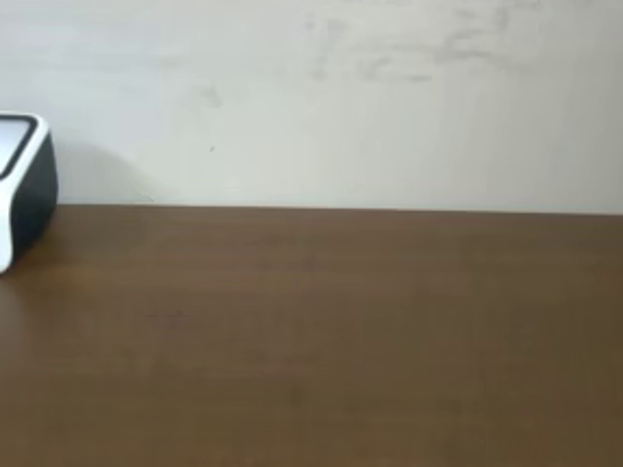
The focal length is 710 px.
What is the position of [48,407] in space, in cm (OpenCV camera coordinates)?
(-14.6, 9.7, 37.5)

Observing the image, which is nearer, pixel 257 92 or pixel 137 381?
pixel 137 381

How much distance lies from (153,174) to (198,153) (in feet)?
0.155

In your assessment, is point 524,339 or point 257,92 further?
point 257,92

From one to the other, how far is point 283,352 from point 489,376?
0.404 ft

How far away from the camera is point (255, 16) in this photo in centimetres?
57.3

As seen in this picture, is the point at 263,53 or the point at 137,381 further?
the point at 263,53

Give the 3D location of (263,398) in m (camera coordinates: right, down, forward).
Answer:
(-0.027, 0.093, 0.391)

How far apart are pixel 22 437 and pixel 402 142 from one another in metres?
0.396

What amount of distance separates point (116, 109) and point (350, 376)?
331mm

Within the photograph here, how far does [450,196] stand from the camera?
2.095 ft

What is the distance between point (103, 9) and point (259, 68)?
0.440 feet

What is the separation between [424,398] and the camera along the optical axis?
39.8cm

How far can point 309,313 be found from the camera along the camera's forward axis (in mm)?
476

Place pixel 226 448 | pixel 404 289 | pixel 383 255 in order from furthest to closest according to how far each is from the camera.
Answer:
pixel 383 255 → pixel 404 289 → pixel 226 448

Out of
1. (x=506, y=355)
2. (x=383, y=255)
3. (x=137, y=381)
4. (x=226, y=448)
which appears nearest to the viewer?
(x=226, y=448)

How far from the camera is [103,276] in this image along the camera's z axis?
1.693ft

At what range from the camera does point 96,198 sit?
63.8 centimetres

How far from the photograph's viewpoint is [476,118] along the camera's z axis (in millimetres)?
609

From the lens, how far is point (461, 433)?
1.218 feet

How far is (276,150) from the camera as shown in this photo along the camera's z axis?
0.620 m

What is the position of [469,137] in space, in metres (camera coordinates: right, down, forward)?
(0.132, -0.080, 0.617)

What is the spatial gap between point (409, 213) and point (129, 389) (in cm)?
32.9
